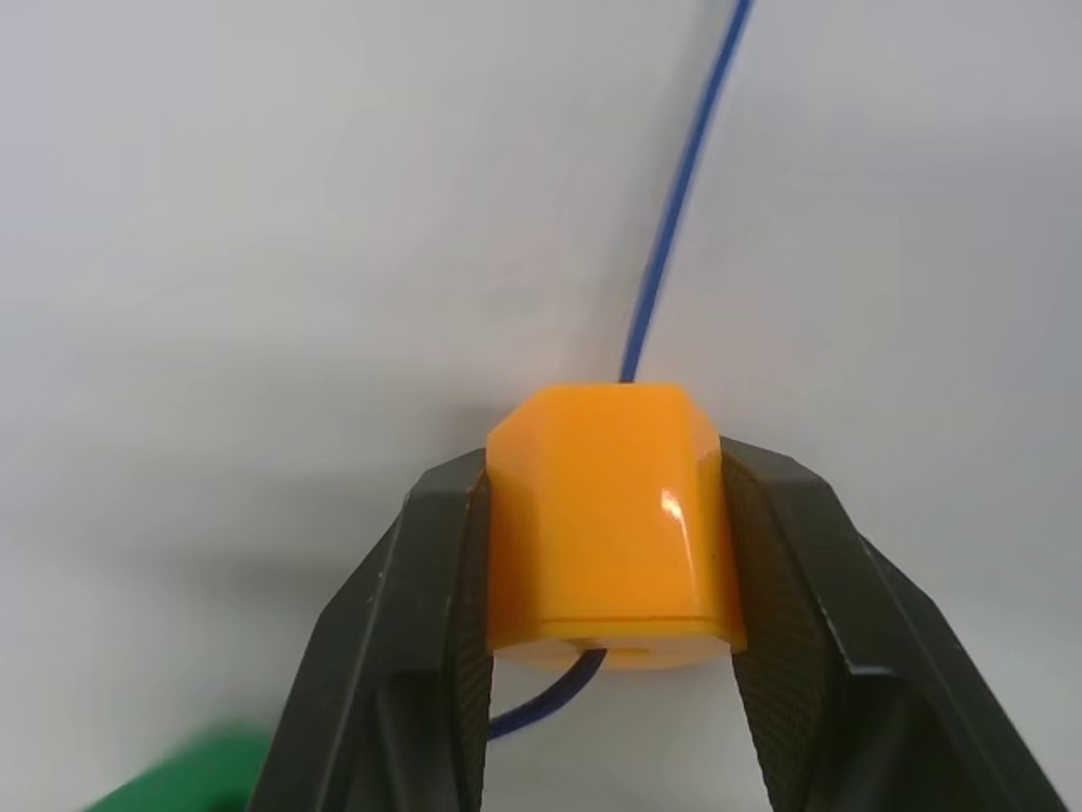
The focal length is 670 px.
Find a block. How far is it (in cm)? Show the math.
Position in the image: (612, 525)
Edge pixels: (491, 529), (726, 523)
Span in pixels = √((726 − 491)² + (529 − 523)²) = 235 px
Actual span ≈ 2.9 cm
Distance = focal length × actual span ÷ span in pixels = 670 × 2.9 ÷ 235 = 8.3 cm
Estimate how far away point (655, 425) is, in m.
0.080
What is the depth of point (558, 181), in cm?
12.1
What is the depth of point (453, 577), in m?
0.064
